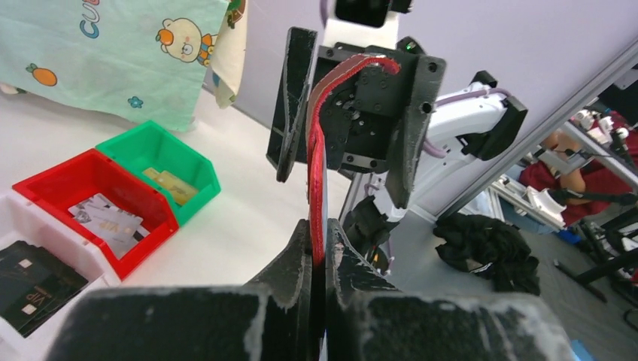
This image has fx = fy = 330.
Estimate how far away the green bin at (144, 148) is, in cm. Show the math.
True size ≈ 18.0 cm
Edges: (128, 131), (205, 203)
Size in the image = √((205 − 128)² + (203 − 131)²) = 105 px
Depth = focal length × true size / size in the image = 330 × 18.0 / 105 = 56.6 cm
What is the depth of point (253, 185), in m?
0.722
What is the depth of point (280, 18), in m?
0.786
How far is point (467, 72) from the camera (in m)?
0.749
